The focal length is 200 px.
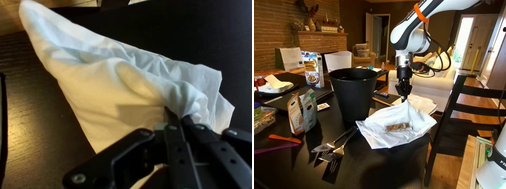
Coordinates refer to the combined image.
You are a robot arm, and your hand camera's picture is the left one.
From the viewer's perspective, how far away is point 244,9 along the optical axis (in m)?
0.36

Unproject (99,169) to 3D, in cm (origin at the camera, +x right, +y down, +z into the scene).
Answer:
(-1.2, 3.4, 9.2)

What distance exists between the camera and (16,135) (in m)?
0.30

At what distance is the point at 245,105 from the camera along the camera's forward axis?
371 millimetres

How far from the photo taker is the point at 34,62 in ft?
0.99

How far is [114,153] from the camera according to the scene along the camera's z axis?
103mm

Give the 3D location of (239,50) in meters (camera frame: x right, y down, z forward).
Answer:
(0.216, -0.083, 0.364)

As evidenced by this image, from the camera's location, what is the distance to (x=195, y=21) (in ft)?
1.13

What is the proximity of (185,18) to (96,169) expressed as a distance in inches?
12.73

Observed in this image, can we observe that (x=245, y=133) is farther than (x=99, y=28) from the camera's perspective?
No

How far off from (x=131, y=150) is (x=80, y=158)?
236 millimetres

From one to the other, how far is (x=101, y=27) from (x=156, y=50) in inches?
3.77

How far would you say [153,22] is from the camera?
0.33 m

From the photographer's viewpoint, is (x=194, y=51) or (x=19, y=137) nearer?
(x=19, y=137)

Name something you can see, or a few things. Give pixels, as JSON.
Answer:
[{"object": "cloth", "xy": [95, 89]}]

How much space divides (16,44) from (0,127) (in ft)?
0.39

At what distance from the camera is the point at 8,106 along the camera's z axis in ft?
0.97

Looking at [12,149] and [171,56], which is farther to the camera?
[171,56]
